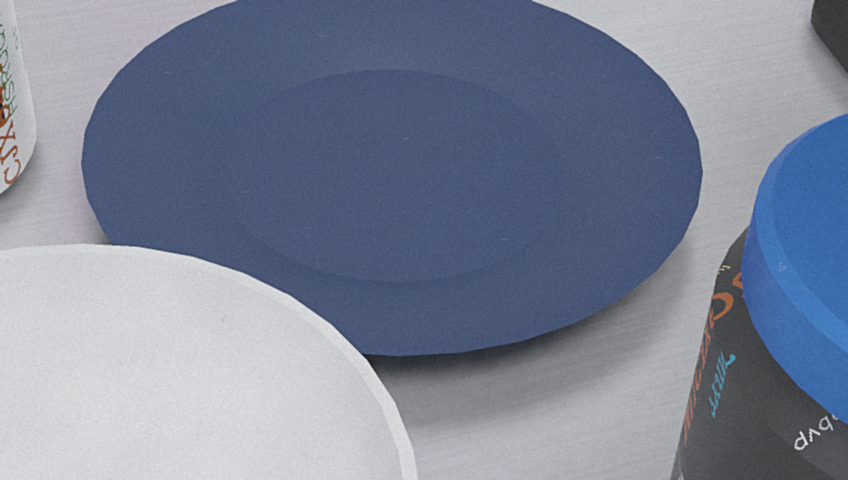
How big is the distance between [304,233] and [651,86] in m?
0.121

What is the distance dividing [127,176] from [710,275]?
0.545 feet

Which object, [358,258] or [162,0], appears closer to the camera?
[358,258]

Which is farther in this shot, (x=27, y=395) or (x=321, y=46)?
(x=321, y=46)

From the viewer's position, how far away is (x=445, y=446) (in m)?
0.349

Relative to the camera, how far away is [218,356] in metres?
0.337

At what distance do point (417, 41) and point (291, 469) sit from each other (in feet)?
0.620

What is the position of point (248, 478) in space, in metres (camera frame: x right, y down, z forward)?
(-0.040, 0.055, 0.327)

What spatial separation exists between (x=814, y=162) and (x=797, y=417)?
0.129ft

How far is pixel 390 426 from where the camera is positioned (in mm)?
299

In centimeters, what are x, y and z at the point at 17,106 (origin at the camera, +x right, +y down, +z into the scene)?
(-11.5, -3.8, 40.4)

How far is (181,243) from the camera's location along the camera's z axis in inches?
15.09

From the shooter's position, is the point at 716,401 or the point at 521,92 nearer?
the point at 716,401

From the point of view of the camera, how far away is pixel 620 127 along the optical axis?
0.432 metres

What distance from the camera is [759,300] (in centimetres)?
20.0

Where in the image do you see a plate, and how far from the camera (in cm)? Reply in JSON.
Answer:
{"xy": [400, 163], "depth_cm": 42.6}

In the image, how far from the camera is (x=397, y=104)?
44.9cm

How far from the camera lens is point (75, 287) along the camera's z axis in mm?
340
